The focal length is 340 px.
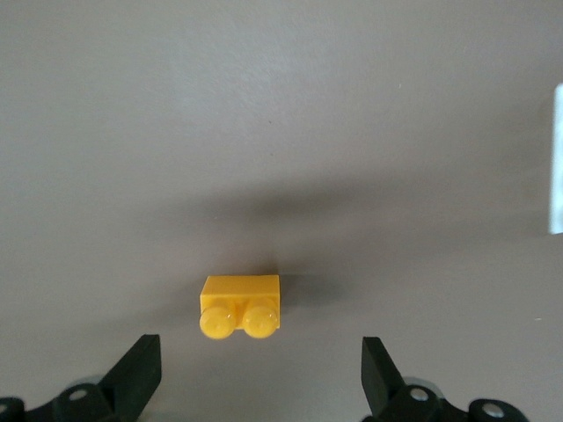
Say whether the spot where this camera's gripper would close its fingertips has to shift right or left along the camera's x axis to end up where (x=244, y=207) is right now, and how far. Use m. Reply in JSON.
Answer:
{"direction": "left", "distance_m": 0.023}

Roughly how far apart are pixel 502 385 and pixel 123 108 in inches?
17.19

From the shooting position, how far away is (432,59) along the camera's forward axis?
267 millimetres

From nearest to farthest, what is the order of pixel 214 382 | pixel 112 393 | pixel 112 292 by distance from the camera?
pixel 112 393
pixel 112 292
pixel 214 382

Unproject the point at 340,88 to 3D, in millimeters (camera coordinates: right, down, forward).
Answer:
(45, -100, 268)

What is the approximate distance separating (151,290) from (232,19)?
0.758 ft

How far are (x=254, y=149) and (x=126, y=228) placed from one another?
0.414 feet

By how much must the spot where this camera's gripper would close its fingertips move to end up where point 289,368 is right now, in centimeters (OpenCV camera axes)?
(1.6, 8.5, 15.9)

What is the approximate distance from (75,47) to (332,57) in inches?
7.61

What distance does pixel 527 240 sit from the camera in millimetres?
307

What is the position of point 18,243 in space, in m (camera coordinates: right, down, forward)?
(-0.222, 0.024, 0.283)

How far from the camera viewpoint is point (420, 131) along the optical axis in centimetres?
27.9

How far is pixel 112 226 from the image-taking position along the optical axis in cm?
28.4

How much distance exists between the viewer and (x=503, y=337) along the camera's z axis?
1.077 feet

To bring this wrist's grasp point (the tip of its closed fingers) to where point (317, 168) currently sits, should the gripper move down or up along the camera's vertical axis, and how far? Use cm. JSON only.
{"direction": "up", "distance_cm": 10.1}

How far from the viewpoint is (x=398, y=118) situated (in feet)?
0.906

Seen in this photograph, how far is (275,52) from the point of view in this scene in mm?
260

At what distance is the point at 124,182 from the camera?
27.6 cm

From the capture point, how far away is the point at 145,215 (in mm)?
283

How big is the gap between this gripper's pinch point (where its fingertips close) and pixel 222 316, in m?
0.098

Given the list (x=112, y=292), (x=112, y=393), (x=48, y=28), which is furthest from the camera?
(x=112, y=292)

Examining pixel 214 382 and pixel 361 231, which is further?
pixel 214 382

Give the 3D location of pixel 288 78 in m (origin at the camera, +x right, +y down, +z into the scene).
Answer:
(0.003, -0.106, 0.265)

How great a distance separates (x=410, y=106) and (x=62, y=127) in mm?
276

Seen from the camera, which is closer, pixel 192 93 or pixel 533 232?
pixel 192 93

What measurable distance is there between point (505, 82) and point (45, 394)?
49.0cm
